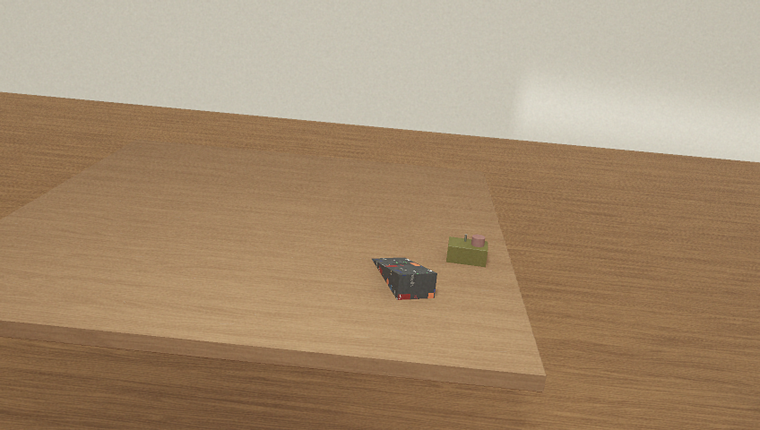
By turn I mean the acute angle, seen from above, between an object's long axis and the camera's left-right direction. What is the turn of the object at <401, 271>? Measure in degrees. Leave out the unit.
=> 75
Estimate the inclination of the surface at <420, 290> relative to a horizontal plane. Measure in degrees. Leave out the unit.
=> 90
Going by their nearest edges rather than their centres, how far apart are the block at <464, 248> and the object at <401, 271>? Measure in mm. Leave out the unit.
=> 73
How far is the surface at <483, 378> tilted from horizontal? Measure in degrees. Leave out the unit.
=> 90
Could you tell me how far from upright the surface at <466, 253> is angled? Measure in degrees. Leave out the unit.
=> 0
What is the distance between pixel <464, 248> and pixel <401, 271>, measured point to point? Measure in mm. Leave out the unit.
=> 185
